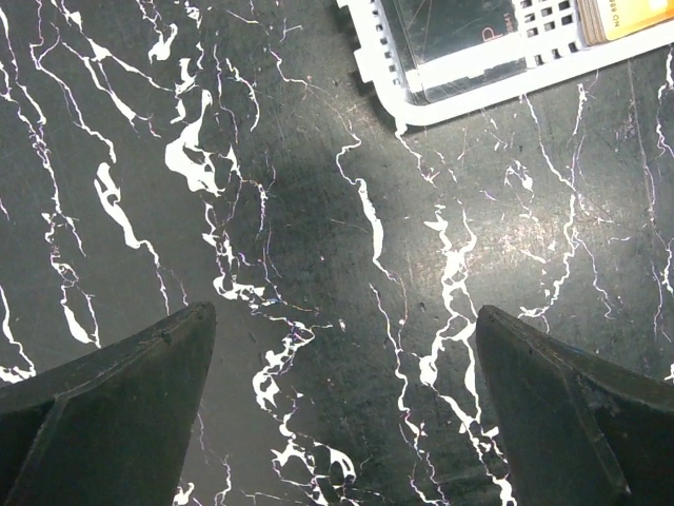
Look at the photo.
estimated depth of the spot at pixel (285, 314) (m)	0.29
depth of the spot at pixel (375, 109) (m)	0.26
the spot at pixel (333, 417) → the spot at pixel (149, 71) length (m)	0.24
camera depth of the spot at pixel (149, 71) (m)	0.25
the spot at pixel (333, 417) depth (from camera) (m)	0.30
